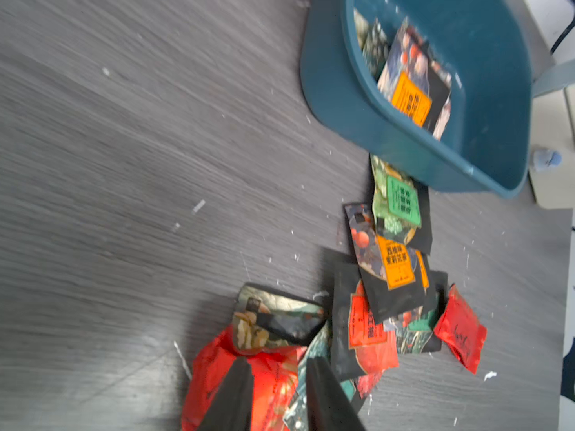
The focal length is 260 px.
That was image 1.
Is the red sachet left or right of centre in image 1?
right
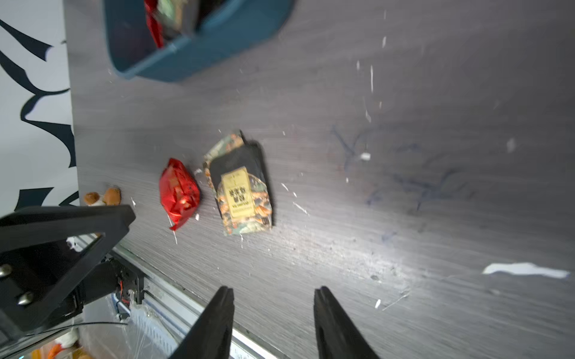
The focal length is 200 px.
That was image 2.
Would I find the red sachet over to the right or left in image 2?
left
